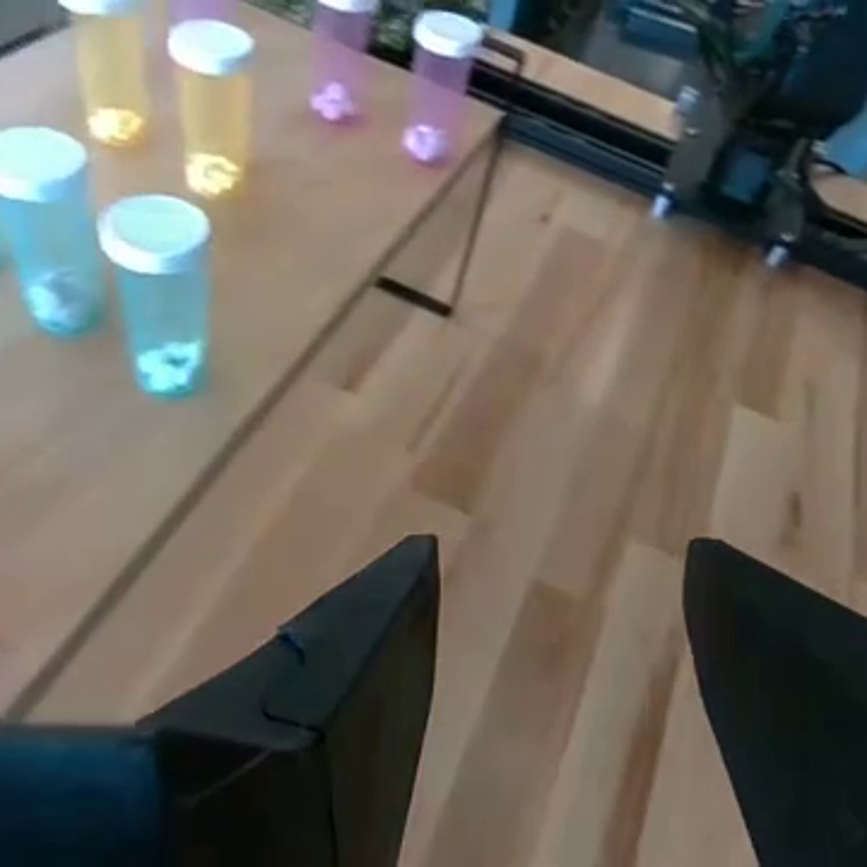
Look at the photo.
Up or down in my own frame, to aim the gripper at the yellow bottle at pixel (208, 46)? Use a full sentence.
For pointing at the yellow bottle at pixel (208, 46), the required vertical shift in the gripper frame is up.
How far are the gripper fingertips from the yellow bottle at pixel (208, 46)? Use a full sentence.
The gap between the jaw tips and the yellow bottle at pixel (208, 46) is about 10.0 inches.
